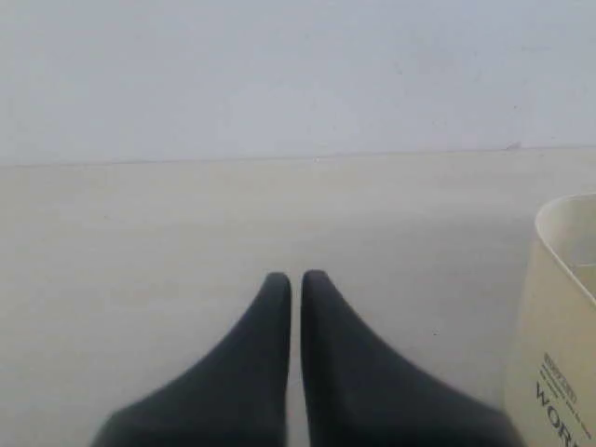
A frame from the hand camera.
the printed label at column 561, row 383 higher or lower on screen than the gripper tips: lower
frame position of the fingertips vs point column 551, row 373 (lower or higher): higher
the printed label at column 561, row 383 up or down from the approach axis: down
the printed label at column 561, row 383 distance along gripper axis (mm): 86
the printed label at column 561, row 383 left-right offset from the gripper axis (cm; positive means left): -13
